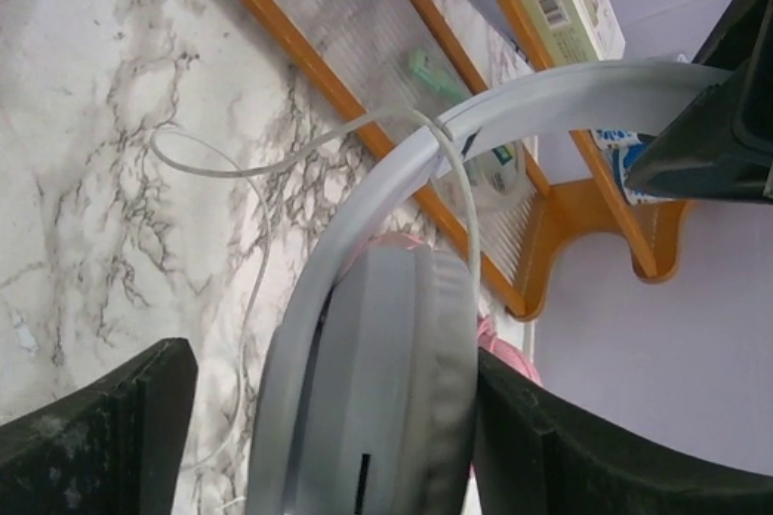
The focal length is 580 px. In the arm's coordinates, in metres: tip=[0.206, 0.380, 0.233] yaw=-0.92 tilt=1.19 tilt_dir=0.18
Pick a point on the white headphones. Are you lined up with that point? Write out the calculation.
White headphones: pixel (363, 428)
Going straight down, the gripper lands at: (17, 358)
Offset right in the image ≈ -0.018 m, after correcting for the viewing angle (in raw pixels, the point is right of the landing spot)
Offset up in the image ≈ -0.012 m
Image right, in the arm's axes = (cos(yaw), sin(yaw)) = (cos(-0.92), sin(-0.92)) = (0.606, -0.796)
Image up, in the arm's axes = (-sin(yaw), cos(yaw)) = (0.796, 0.606)
Move = offset right · image right + offset up · image up = -0.018 · (0.606, -0.796) + (-0.012) · (0.796, 0.606) = (-0.020, 0.007) m
Goal = tip + move = (0.206, 0.380) + (-0.020, 0.007) = (0.186, 0.387) m
Distance to move = √((-0.020)² + 0.007²) = 0.021 m
Lined up (within 0.02 m)? 0.021 ≥ 0.02, so no
